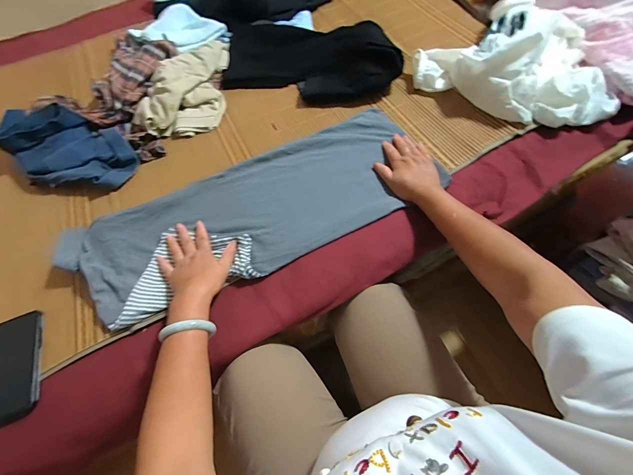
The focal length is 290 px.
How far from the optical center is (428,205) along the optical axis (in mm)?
486

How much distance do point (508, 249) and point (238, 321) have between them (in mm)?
411

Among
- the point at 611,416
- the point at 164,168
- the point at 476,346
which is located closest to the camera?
the point at 611,416

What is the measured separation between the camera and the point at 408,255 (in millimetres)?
508

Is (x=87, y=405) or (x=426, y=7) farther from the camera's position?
(x=426, y=7)

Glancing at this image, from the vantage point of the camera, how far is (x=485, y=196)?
1.766 ft

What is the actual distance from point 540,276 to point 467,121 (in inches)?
16.20

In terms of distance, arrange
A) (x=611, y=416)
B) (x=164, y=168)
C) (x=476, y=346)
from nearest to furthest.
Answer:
(x=611, y=416) → (x=164, y=168) → (x=476, y=346)

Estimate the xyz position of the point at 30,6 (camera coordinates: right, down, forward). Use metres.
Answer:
(-1.231, -0.996, 1.230)

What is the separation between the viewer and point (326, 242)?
0.514m

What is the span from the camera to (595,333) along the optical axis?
253mm

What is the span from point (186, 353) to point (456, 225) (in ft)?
1.389

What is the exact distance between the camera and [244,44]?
2.551 ft

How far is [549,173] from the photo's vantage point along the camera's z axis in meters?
0.523

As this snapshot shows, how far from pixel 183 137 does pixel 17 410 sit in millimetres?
569

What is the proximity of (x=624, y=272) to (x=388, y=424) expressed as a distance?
459 millimetres

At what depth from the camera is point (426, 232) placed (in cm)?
51.1

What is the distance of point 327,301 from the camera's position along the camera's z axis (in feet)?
1.614

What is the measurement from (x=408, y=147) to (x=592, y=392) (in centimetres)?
47.2

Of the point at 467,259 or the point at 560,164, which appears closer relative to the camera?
the point at 467,259

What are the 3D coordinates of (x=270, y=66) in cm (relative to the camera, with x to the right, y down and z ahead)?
(-11.7, -43.5, 72.5)

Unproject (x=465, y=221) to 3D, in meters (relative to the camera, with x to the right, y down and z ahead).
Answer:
(0.223, -0.024, 0.428)
